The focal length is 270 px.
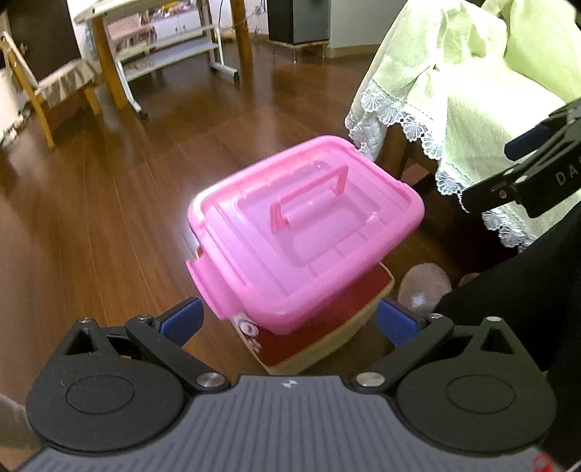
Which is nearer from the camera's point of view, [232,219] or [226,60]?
[232,219]

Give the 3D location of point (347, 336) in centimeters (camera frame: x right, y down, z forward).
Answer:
(9.8, 17.6, 45.2)

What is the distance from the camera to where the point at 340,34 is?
1.50 m

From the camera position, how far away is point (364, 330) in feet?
1.70

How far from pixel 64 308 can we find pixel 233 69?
1410 millimetres

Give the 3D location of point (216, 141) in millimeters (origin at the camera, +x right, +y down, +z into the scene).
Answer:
(-282, -355, 937)

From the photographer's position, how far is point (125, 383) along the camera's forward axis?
0.165ft

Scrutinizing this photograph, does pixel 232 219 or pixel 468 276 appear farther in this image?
pixel 468 276

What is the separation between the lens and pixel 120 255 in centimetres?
64.9

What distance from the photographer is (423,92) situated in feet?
1.25

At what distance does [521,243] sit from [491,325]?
0.43 m

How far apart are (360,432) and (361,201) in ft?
0.93

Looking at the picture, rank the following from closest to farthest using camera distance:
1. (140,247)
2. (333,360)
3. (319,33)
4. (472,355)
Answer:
1. (472,355)
2. (333,360)
3. (140,247)
4. (319,33)

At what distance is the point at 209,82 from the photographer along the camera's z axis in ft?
4.41

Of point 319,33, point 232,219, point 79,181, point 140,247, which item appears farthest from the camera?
point 319,33

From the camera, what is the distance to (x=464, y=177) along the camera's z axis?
40.7 centimetres

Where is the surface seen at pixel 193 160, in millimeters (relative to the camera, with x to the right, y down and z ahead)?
(-345, -267, 876)

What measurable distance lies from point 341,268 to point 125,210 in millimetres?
777

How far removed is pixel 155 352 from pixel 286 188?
260 mm

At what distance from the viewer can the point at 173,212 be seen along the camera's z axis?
733mm

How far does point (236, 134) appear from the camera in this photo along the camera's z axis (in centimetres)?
95.9

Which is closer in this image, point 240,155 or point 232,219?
point 232,219

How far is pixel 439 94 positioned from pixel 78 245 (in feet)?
3.35
